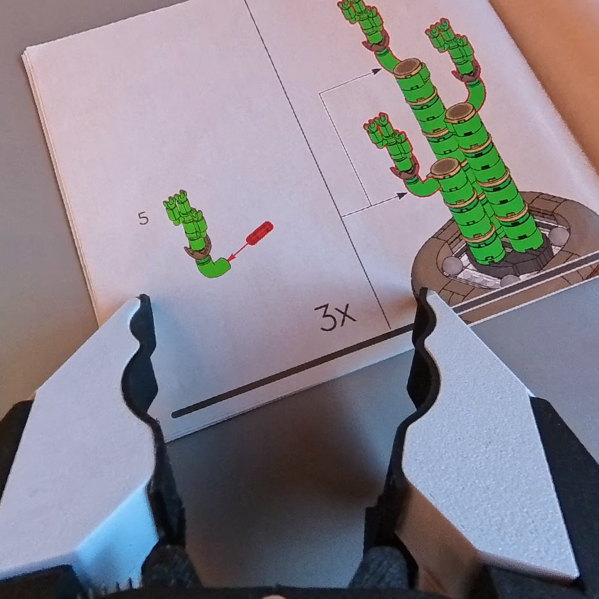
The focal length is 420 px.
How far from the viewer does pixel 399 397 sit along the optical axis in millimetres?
142

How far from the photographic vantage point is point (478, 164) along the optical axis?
16.8 centimetres

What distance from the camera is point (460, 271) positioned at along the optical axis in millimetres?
156

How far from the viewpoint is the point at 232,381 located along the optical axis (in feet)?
0.468

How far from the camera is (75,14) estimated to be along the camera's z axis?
7.58 inches

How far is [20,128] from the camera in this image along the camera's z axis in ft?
0.571

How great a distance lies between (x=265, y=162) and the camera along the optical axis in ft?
0.555

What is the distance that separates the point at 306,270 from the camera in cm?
15.6

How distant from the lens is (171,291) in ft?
0.501
